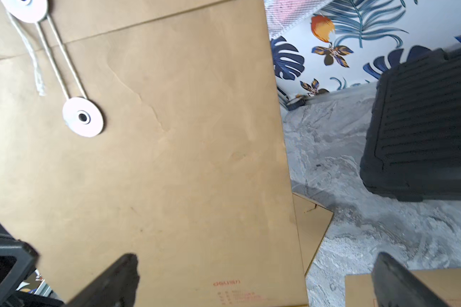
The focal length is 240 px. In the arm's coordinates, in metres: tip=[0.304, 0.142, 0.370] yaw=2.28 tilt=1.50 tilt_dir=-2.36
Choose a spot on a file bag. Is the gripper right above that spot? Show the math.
File bag: at (132, 129)
Where the gripper would land: below the image
Offset right in the image ~ -0.063 m
Offset up in the image ~ 0.094 m
Image right, in the arm's axes = (cos(yaw), sin(yaw)) = (cos(2.28), sin(2.28)) = (-0.651, 0.759)
Image up, in the arm's axes = (-sin(yaw), cos(yaw)) = (-0.759, -0.651)
Move = offset right * image right + offset up * image up = -0.063 * (-0.651, 0.759) + 0.094 * (-0.759, -0.651) = (-0.030, -0.109) m
New position = tip + move = (0.304, 0.142) + (-0.030, -0.109) = (0.274, 0.033) m
Distance to move = sqrt((-0.030)**2 + (-0.109)**2) = 0.113 m
Lined up (within 0.02 m)? 0.113 >= 0.02, so no
